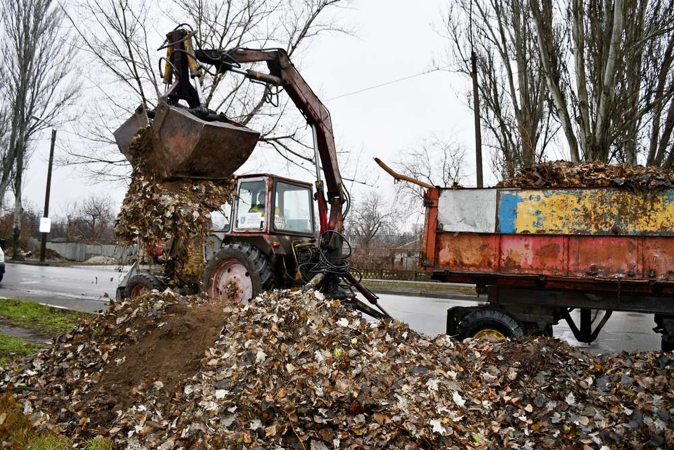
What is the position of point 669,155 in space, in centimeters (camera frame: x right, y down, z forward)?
(759, -158, 1136)

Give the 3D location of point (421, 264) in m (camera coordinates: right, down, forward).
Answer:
(1.11, 0.52, 6.56)

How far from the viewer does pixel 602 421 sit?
12.7 ft

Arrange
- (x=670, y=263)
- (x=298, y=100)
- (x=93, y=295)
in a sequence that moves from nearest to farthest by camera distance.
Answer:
(x=670, y=263)
(x=298, y=100)
(x=93, y=295)

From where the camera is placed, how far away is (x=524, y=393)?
14.0 ft

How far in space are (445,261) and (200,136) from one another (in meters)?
3.42

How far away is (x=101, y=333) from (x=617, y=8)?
10.5 metres

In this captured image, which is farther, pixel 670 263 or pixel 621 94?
pixel 621 94

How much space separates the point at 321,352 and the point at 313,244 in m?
3.32

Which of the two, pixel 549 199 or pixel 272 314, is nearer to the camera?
pixel 272 314

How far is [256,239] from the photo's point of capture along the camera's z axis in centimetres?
721

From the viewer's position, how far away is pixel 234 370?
12.7ft

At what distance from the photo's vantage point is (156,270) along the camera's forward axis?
27.2ft

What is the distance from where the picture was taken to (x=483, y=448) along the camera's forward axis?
337 centimetres

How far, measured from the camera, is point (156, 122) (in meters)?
5.45

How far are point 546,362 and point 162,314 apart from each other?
3792 millimetres

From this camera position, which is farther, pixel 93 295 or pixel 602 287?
pixel 93 295

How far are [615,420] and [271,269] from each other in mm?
4469

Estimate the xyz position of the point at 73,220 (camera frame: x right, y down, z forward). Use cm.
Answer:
(-2208, -37, 4162)

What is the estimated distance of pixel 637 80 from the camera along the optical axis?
32.4ft

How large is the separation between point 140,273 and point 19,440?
15.2ft

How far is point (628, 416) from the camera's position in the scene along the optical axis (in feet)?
12.8

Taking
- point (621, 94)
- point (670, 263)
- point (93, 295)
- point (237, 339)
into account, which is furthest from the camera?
point (93, 295)
